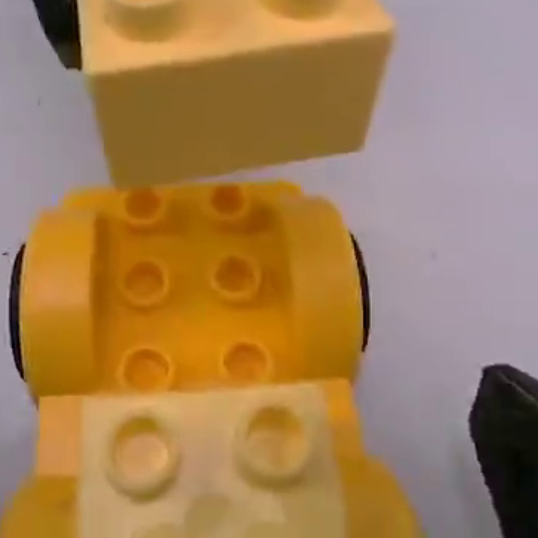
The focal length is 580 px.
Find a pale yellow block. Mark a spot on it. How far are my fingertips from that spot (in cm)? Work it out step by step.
Where the fingertips would meet: pixel (212, 402), depth ~ 9.5 cm
Pale yellow block: pixel (224, 463), depth ~ 7.0 cm
Ahead = object depth - fingertip depth = 7.0 - 9.5 = -2.5 cm
Right of the fingertips ~ 0.1 cm
Down from the fingertips ~ -0.2 cm
Distance = sqrt(ahead**2 + right**2 + down**2) = sqrt((-2.5)**2 + 0.1**2 + (-0.2)**2) = 2.5 cm
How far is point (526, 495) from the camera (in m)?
0.08
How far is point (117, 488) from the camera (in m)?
0.07
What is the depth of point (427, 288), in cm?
13.1
